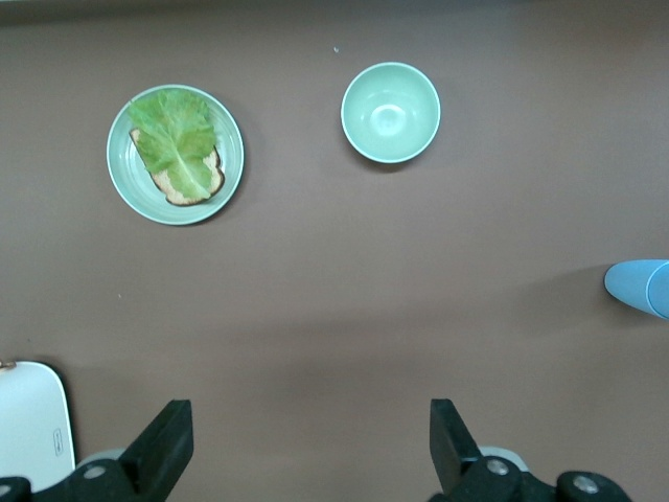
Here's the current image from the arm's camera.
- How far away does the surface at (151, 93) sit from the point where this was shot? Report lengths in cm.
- 57.2cm
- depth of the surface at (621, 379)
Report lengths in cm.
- 62.7cm
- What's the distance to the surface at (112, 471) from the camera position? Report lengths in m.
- 0.104m
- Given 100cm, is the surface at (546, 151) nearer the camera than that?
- yes
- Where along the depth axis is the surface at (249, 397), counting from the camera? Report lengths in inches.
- 24.8in
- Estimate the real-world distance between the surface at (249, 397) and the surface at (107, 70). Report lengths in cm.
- 53.9cm
